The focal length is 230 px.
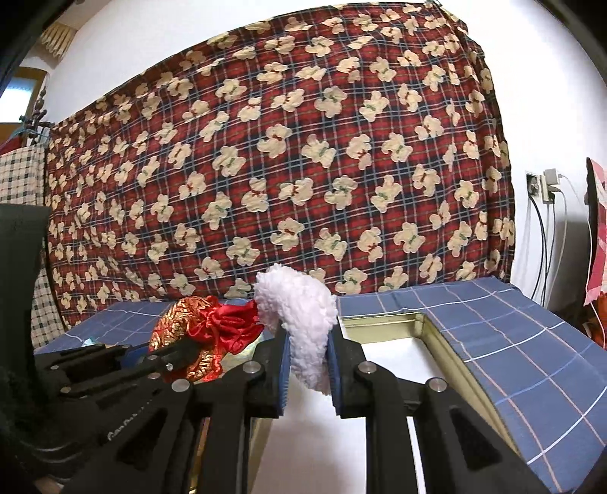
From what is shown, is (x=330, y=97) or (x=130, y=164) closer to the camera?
(x=330, y=97)

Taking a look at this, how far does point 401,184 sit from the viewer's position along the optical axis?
47.7 cm

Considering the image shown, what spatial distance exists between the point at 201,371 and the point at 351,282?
44.4 cm

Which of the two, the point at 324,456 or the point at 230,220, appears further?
the point at 230,220

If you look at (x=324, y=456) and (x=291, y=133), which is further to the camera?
(x=291, y=133)

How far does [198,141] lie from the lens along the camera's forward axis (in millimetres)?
455

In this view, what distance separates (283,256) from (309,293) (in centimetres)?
41.5

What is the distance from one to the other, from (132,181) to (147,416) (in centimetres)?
65.1

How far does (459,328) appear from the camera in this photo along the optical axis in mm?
324

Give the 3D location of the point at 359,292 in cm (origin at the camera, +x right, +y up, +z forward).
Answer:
(12.6, -7.2, 54.7)

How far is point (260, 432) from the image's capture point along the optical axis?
0.604ft

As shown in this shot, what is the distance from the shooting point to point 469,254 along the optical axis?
1.640 feet

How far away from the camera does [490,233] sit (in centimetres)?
47.6

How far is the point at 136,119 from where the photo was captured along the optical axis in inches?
17.46

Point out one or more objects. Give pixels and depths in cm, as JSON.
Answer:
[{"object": "gold-rimmed tin tray", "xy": [441, 351], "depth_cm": 23.2}]

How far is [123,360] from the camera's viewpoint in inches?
4.19

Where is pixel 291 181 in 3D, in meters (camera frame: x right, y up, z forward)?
(-0.032, 0.171, 0.478)

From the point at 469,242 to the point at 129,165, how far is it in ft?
3.089
